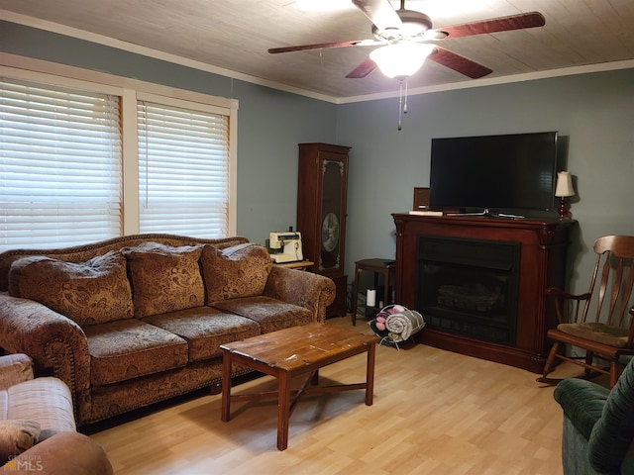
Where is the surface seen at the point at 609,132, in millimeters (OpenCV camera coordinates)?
(2231, -804, 3781)

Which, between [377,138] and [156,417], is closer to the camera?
[156,417]

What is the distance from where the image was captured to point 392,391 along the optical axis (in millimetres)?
3283

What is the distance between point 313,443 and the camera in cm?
256

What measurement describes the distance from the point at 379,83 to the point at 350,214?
1.47 metres

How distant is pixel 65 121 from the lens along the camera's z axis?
3.38m

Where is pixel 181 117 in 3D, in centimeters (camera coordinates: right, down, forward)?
(-110, -98, 405)

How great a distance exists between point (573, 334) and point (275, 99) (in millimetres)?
3225

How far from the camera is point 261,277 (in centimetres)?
396

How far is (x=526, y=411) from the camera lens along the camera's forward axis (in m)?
3.04

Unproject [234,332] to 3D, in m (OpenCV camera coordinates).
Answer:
(-0.52, 0.60, 3.13)

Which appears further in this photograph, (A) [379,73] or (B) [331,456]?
(A) [379,73]

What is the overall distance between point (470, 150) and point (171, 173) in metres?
2.50

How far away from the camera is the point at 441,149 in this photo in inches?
173

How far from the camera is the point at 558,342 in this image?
11.2ft

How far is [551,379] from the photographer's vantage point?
3516 millimetres

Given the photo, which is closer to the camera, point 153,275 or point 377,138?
point 153,275

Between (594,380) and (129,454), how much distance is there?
314cm

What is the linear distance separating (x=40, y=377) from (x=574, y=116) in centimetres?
404

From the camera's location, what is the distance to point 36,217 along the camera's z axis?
130 inches

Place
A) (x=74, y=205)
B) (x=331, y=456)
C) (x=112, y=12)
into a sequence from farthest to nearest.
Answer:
(x=74, y=205) > (x=112, y=12) > (x=331, y=456)

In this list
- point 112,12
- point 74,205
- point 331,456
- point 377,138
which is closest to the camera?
point 331,456

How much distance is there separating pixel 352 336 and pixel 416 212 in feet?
5.59
